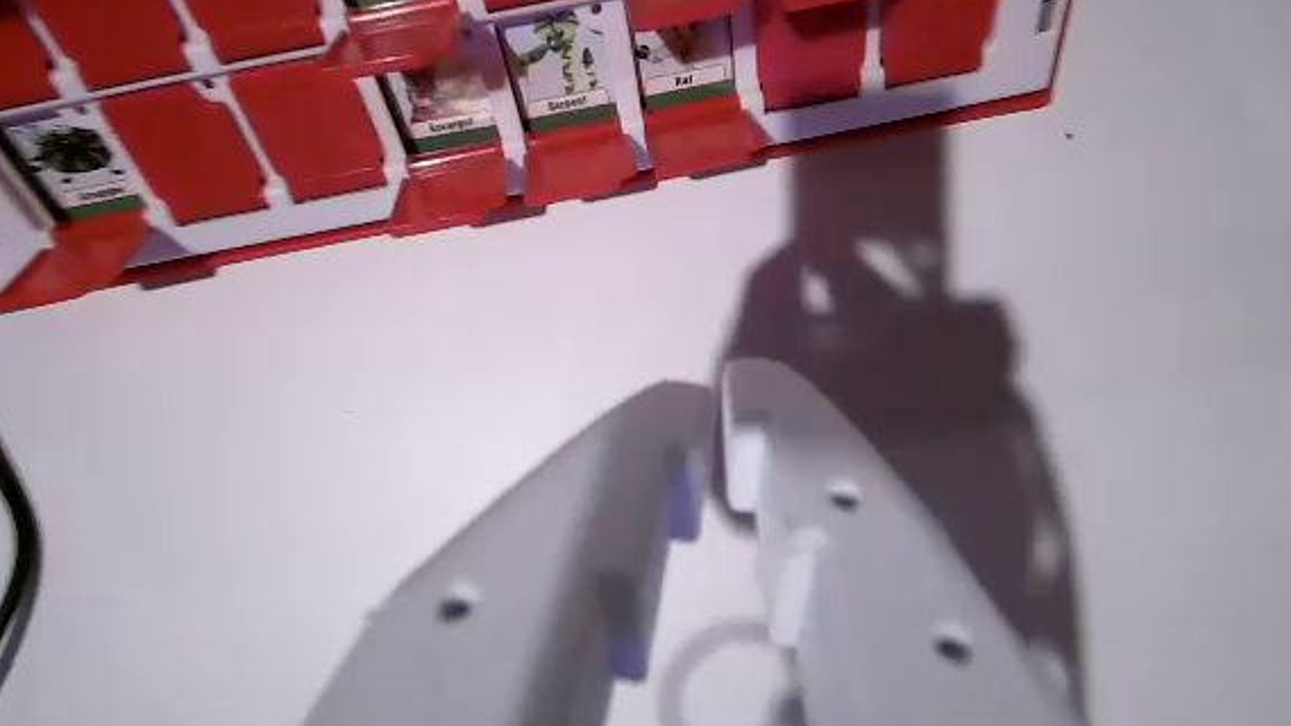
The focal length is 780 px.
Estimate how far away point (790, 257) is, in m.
0.220
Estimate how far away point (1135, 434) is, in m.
0.212
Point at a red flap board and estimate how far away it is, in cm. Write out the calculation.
Position in the image: (184, 141)
Edge pixels: (152, 88), (228, 214)
Size in pixels = √((228 − 152)² + (214 − 88)²) = 147 px
Real size ≈ 3.5 cm
Depth = focal length × real size ÷ size in pixels = 780 × 3.5 ÷ 147 = 18.6 cm
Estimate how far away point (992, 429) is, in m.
0.213
